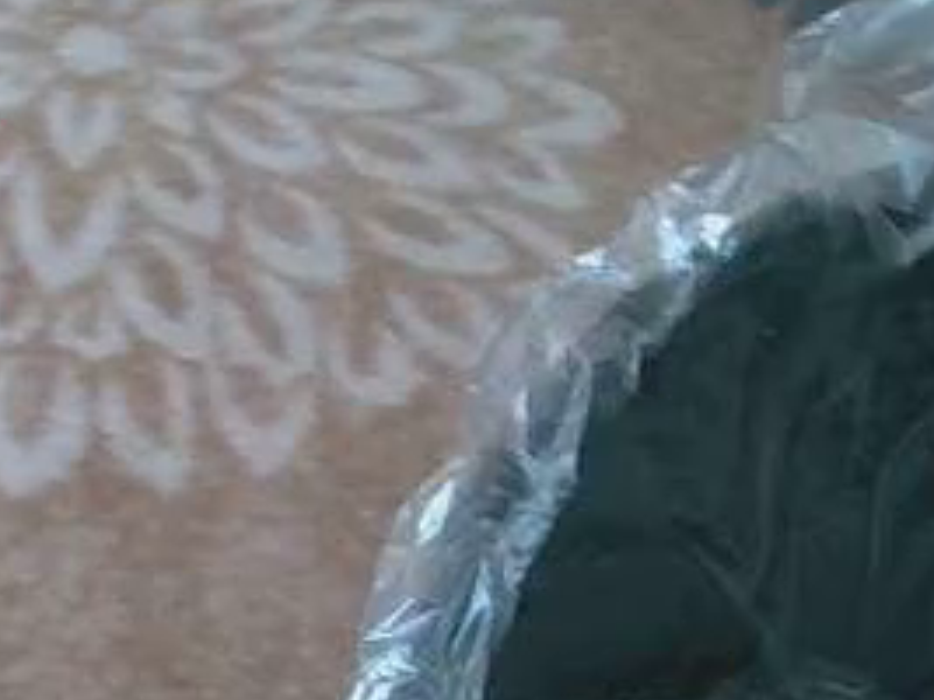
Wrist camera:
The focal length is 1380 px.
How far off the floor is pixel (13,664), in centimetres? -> ~0.0 centimeters
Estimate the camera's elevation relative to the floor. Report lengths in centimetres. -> ~40.4 centimeters
